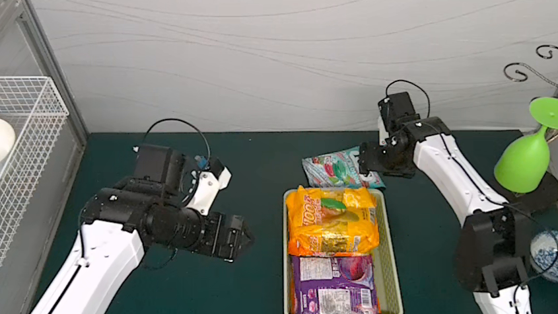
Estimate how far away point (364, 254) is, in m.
0.953
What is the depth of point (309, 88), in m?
1.159
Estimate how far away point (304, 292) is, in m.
0.880
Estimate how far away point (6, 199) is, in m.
0.655
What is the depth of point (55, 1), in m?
0.984
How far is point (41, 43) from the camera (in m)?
1.030
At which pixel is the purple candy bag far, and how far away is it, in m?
(321, 285), 0.894 m
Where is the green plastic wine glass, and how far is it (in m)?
(520, 167), 0.890 m
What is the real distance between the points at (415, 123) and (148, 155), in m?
0.456
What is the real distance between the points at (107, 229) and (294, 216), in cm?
46.0
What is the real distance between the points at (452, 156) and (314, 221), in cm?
30.0
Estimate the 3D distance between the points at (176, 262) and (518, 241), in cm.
49.3
